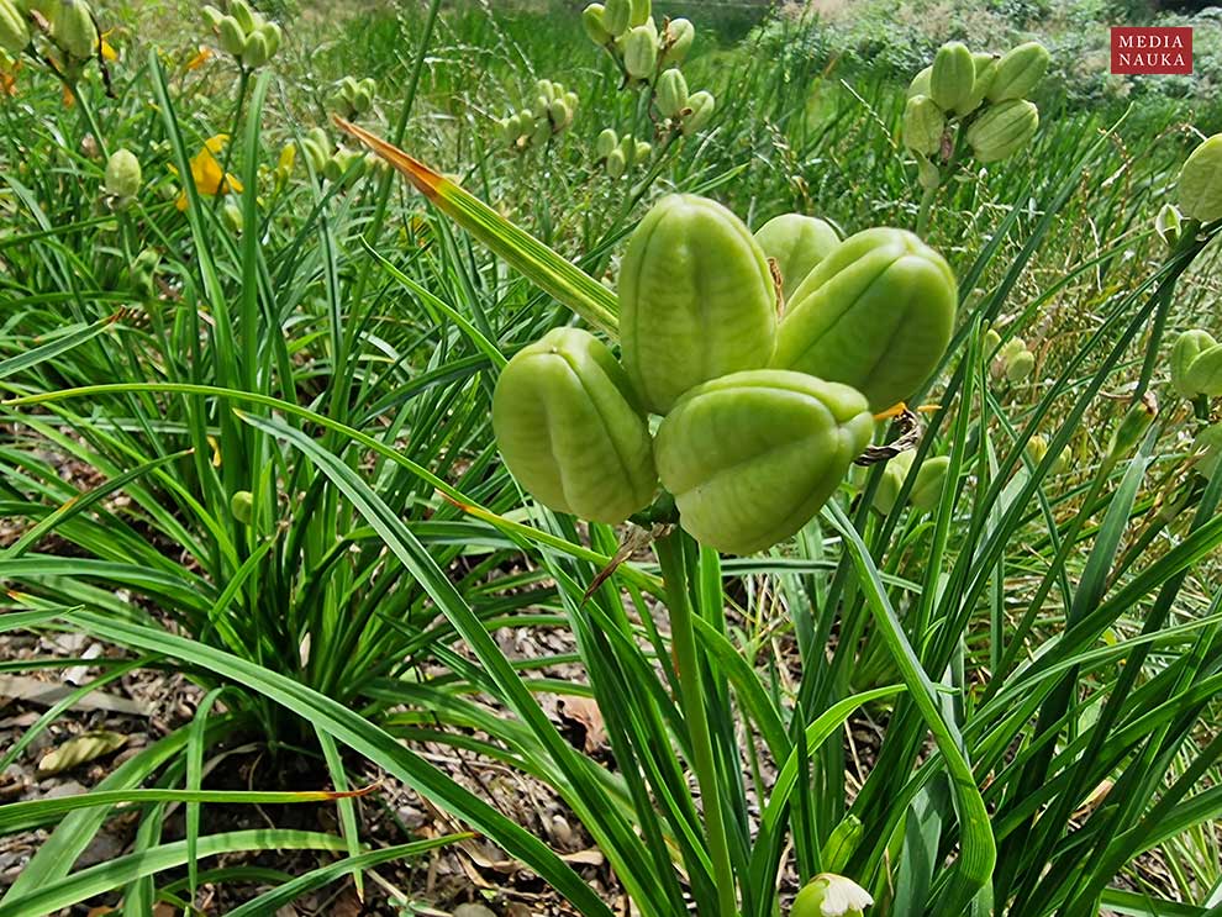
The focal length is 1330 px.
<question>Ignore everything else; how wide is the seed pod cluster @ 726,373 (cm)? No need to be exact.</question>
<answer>6 cm</answer>
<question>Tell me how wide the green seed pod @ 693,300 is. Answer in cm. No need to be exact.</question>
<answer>2 cm</answer>
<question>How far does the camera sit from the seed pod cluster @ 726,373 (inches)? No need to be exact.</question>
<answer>7 in</answer>
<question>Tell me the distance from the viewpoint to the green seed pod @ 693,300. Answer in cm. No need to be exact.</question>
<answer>17 cm</answer>
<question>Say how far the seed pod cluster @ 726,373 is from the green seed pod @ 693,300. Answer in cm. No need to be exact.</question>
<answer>1 cm</answer>
